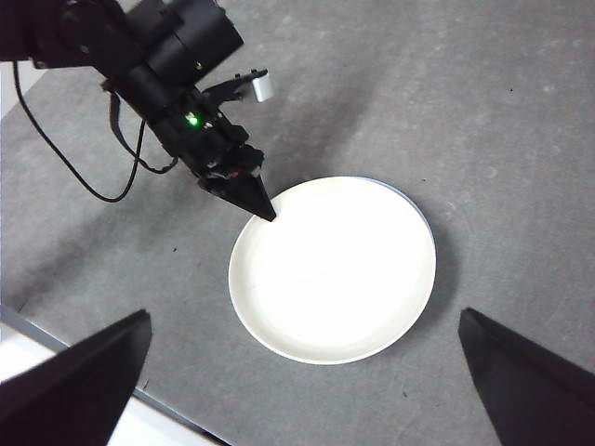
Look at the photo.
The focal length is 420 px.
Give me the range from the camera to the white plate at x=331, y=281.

About 0.452 metres

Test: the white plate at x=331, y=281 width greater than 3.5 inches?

Yes

